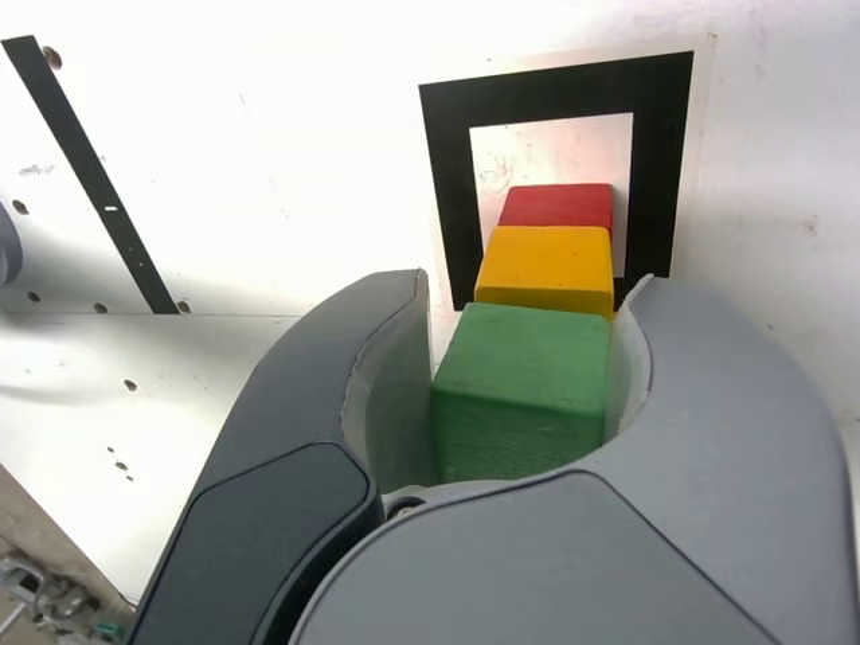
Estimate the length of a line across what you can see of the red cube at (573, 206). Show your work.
Real size ≈ 4.1 cm
Endpoints: (505, 200), (613, 210)
Size in the image = √((613 - 505)² + (210 - 200)²) = 108 px
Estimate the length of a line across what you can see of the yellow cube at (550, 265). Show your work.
Real size ≈ 4.0 cm
Endpoints: (484, 257), (612, 273)
Size in the image = √((612 - 484)² + (273 - 257)²) = 129 px
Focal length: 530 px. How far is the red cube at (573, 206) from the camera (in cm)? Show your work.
Depth = focal length · real size / size in the image = 530 · 4.1 / 108 = 20.1 cm
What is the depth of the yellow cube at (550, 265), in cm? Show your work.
Depth = focal length · real size / size in the image = 530 · 4.0 / 129 = 16.4 cm
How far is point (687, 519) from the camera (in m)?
0.056
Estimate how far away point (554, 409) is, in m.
0.106
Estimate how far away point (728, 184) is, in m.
0.197
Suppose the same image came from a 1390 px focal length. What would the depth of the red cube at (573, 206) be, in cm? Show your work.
Depth = focal length · real size / size in the image = 1390 · 4.1 / 108 = 52.8 cm
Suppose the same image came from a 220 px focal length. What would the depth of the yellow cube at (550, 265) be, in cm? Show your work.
Depth = focal length · real size / size in the image = 220 · 4.0 / 129 = 6.8 cm
